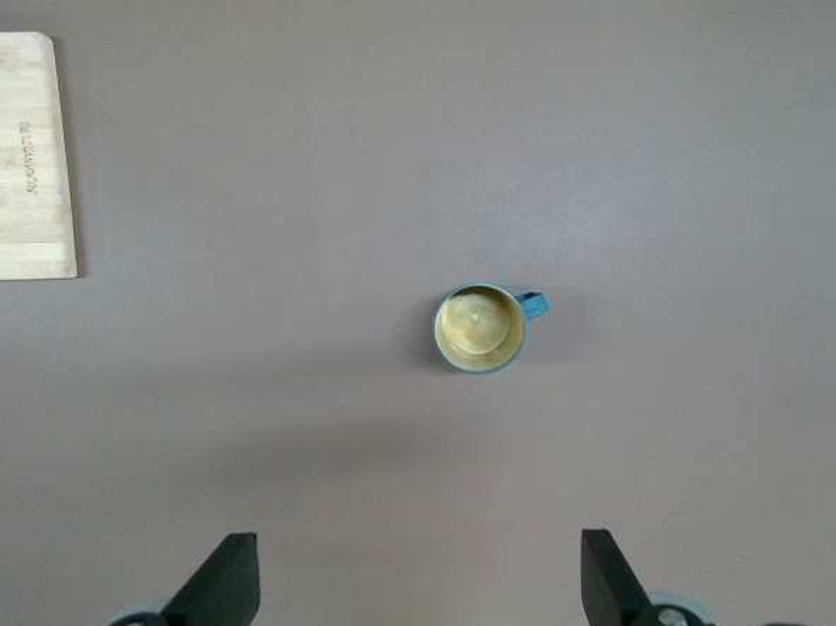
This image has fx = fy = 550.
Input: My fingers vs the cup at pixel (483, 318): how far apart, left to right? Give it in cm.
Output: Approximately 4.3 cm to the right.
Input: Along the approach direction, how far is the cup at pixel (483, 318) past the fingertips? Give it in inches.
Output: 16.5 in ahead.
